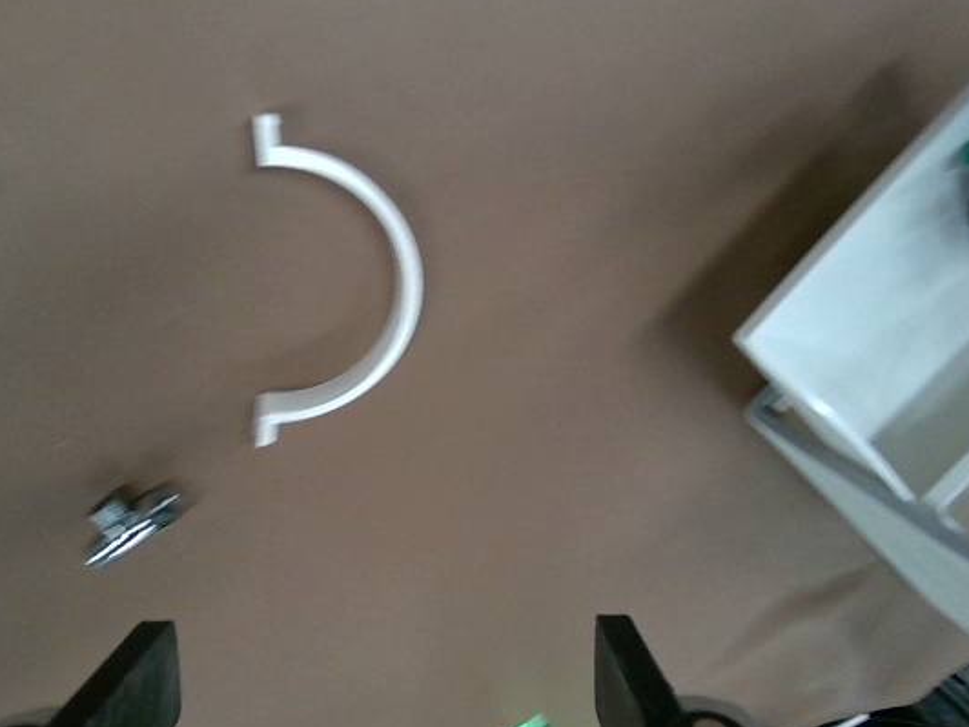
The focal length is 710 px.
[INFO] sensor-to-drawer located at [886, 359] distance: 0.46 m
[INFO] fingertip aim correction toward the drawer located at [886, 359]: Right by 0.30 m; up by 0.04 m
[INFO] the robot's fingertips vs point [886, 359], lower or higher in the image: Lower
